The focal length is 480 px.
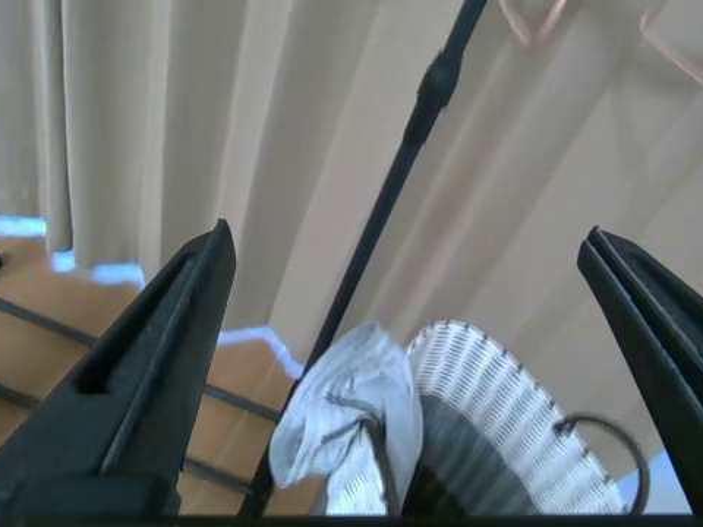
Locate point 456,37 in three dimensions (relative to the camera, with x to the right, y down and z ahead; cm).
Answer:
(9.5, -20.3, 42.4)

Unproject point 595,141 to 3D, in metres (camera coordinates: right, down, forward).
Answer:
(0.371, -0.185, 0.705)

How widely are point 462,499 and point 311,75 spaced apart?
0.744 meters

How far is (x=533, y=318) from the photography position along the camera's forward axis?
0.942 meters

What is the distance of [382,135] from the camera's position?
76.3 centimetres

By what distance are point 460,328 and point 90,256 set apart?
31.58 inches

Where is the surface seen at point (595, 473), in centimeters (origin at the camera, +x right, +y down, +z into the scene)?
(30.6, 26.3, 57.8)

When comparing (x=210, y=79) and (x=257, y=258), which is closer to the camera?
(x=210, y=79)

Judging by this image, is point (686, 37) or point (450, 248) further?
point (450, 248)

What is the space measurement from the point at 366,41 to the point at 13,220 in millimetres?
855

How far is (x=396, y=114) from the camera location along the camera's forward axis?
0.739 m

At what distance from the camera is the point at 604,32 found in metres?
0.615

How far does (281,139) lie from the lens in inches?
32.28

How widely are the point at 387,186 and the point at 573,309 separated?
576 millimetres

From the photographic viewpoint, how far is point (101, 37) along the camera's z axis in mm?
752

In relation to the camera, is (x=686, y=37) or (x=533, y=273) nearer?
(x=686, y=37)

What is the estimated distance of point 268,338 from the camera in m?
1.085

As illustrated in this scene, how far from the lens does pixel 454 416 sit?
798 millimetres

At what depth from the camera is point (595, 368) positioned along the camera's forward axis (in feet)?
3.192

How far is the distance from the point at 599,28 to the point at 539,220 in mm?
306

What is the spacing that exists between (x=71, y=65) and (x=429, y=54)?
569mm
